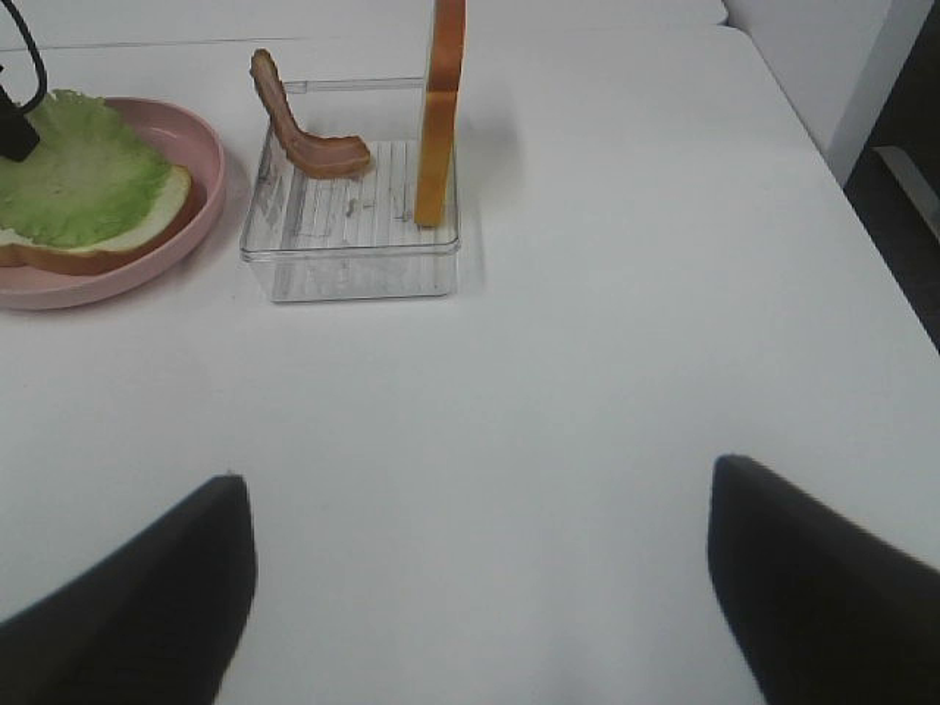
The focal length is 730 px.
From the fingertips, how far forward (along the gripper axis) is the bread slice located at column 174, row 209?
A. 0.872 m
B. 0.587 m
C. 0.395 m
C
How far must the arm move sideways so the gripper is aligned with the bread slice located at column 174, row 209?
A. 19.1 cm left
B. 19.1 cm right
A
